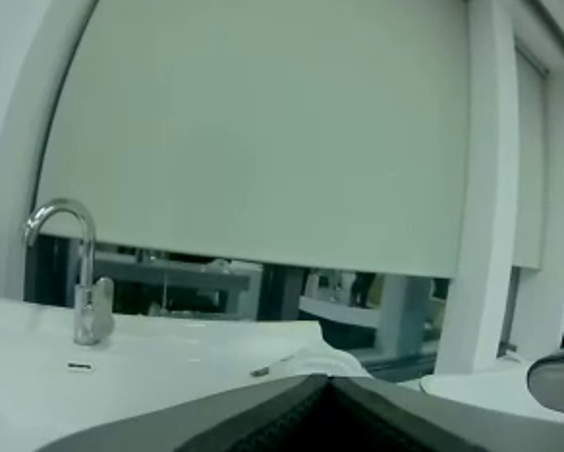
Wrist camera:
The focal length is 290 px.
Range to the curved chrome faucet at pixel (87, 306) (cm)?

47.2 cm.

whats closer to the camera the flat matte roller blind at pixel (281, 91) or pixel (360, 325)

The flat matte roller blind at pixel (281, 91).

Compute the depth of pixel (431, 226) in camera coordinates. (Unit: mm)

1113 mm.

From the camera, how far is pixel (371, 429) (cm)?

7.3 cm.

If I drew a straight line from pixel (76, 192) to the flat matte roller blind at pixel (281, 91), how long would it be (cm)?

64.7 cm.

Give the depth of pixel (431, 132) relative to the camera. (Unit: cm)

110.7 cm.

